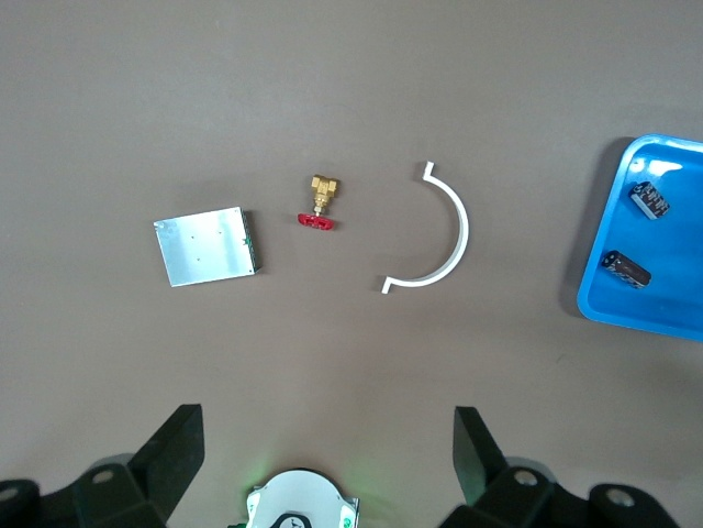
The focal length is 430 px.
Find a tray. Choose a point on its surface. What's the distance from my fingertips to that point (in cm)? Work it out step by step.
Where the fingertips would meet: at (328, 429), depth ≈ 16.4 cm
Tray: at (665, 244), depth ≈ 61.0 cm
Ahead = object depth − fingertip depth = 61.0 − 16.4 = 44.6 cm
Right of the fingertips ≈ 45.9 cm
Down from the fingertips ≈ -9.7 cm
Distance = √(ahead² + right² + down²) = √(44.6² + 45.9² + (-9.7)²) = 64.7 cm
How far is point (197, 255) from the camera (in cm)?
61.4
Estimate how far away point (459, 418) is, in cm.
13.8
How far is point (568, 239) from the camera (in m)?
0.62
